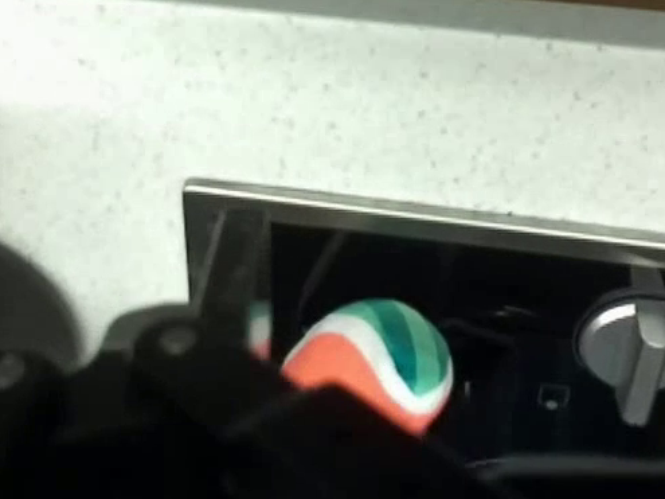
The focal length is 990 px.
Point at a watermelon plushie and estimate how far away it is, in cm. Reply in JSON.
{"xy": [374, 350], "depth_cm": 29.9}
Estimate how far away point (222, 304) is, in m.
0.13
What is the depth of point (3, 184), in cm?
36.5
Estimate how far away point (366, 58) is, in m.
0.31
